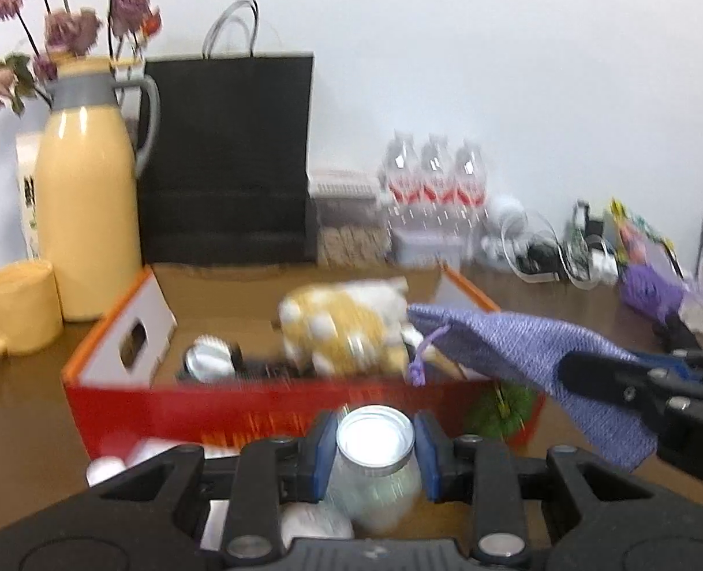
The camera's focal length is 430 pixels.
How far do you reckon the black paper bag at (x=230, y=160) is from the yellow jug at (x=85, y=201)?
=> The estimated distance from the yellow jug at (x=85, y=201) to the black paper bag at (x=230, y=160) is 21.9 cm.
checking depth order, the yellow jug at (x=85, y=201) or the spot at (x=512, y=340) nearer the camera?
=> In this photo, of the yellow jug at (x=85, y=201) and the spot at (x=512, y=340), the one closer to the camera is the spot at (x=512, y=340).
Depth estimate for the red cardboard box at (x=241, y=409), please.
=> Looking through the camera, the red cardboard box at (x=241, y=409) is about 23.7 cm away.
